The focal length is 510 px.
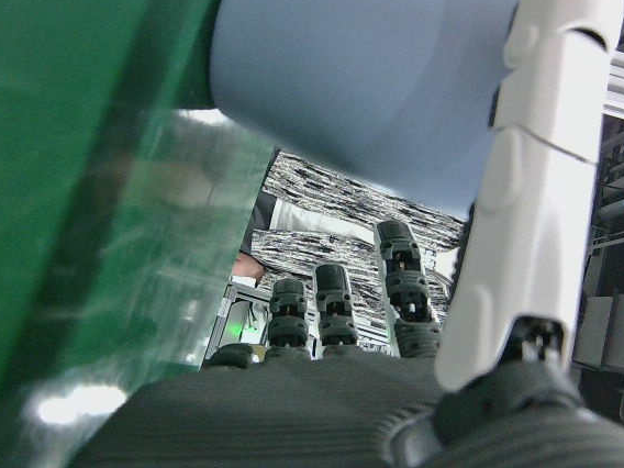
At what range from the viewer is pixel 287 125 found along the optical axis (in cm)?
15.4

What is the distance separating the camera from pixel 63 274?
0.107m

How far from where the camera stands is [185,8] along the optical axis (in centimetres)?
12.3

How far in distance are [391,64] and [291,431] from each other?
0.303 ft

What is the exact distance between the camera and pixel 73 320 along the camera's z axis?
0.118 metres

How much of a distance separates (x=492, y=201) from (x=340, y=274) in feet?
0.574

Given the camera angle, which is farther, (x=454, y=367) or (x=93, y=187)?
(x=93, y=187)

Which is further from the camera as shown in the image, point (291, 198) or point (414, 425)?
point (291, 198)

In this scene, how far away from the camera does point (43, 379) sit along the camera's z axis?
114 mm

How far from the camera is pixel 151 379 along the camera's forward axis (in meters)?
0.200

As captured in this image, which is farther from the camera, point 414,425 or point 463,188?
point 463,188

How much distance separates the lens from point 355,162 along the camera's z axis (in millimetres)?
151

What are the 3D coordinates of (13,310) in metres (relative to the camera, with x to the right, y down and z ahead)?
(-0.056, 0.014, 0.094)

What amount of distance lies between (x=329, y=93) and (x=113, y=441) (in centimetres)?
9.8

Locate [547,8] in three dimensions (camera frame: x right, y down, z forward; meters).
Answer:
(0.037, -0.036, 0.080)

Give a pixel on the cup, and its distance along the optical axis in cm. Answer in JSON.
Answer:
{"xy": [368, 69], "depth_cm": 13.3}

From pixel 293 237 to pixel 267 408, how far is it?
4.165ft

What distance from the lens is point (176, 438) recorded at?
8.9cm
